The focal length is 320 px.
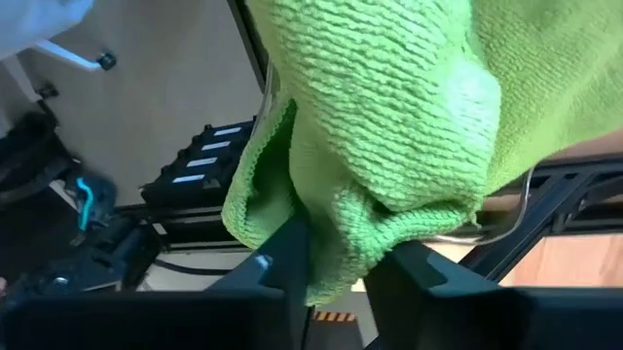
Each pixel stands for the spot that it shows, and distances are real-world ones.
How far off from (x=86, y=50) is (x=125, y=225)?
46.73 inches

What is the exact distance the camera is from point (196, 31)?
109.0cm

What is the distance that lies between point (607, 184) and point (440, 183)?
0.26 meters

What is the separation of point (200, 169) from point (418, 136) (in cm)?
38.0

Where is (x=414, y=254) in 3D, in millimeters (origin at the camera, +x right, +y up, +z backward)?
(24, -19, -74)

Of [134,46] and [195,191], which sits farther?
[134,46]

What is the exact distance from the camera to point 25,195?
1465 mm

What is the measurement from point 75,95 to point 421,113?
1.70 m

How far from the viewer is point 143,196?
408mm

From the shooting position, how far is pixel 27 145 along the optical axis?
142.9 cm

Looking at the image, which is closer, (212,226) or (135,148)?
(212,226)

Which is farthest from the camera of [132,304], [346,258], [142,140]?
[142,140]

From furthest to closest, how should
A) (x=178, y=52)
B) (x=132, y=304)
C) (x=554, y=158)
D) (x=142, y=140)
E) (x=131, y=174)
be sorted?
(x=131, y=174), (x=142, y=140), (x=178, y=52), (x=554, y=158), (x=132, y=304)

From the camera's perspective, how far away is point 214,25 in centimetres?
106.0

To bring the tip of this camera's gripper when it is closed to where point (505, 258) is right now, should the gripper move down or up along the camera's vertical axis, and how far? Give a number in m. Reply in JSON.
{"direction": "down", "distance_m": 0.039}

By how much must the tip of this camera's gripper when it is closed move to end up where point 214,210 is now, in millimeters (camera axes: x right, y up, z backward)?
(-121, -25, -261)

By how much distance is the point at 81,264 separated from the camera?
336 millimetres

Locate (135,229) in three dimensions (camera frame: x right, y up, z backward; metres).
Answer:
(-0.221, -0.072, -0.402)

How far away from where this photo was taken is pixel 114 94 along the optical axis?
1.33 m

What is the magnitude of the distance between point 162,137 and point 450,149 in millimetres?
1514

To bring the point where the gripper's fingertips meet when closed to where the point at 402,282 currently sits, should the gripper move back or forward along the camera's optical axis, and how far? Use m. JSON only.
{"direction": "back", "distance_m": 0.040}

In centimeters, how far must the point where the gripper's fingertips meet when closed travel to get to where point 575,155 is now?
26.2

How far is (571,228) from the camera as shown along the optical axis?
28.0 cm

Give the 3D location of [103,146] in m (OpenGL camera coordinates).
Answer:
(-0.992, 0.130, -1.520)

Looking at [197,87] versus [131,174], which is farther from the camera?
[131,174]

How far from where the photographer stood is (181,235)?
41.2 centimetres

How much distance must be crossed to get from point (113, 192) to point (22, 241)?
471mm
